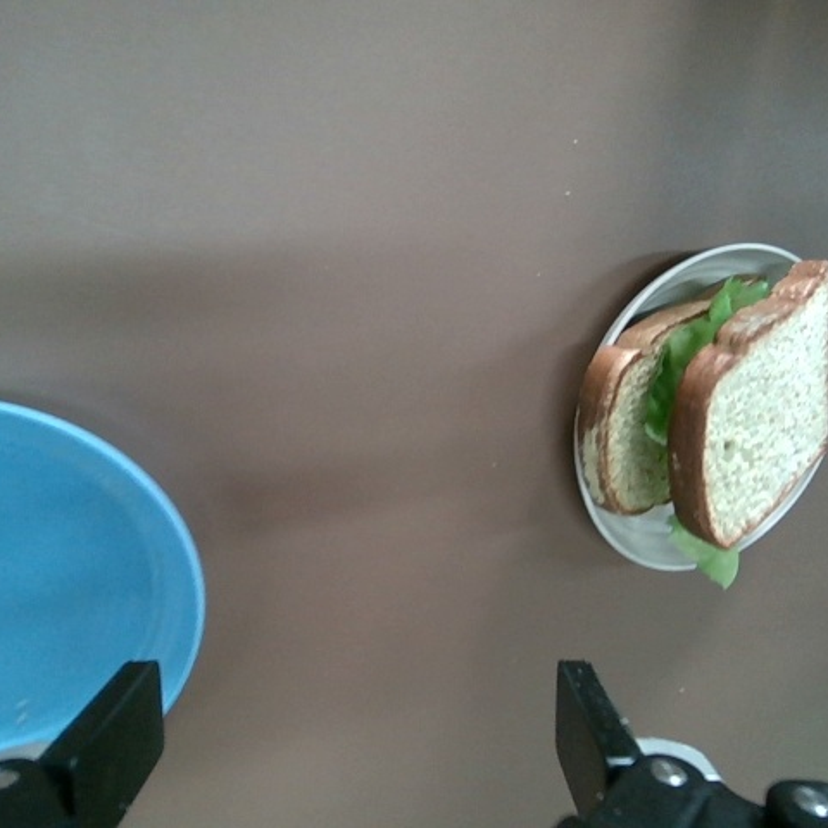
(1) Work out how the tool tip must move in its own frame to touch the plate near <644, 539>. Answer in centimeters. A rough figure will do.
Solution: Right by 15 centimeters, then down by 3 centimeters, then forward by 24 centimeters
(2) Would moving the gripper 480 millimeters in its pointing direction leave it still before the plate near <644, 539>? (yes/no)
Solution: No
